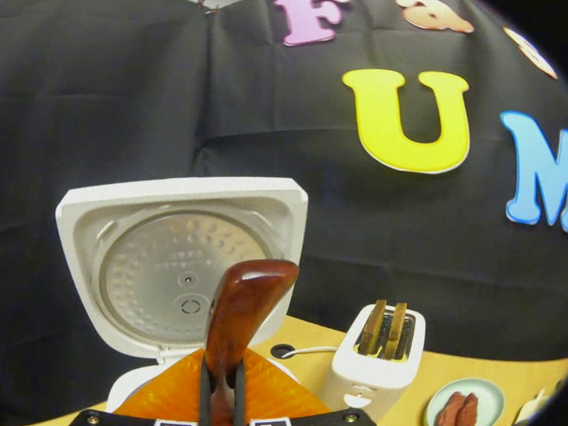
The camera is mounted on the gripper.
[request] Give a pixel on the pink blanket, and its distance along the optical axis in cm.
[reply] I don't see the pink blanket anywhere in the frame.
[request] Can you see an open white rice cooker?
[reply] Yes
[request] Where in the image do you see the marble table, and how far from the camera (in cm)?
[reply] I can't spot any marble table.
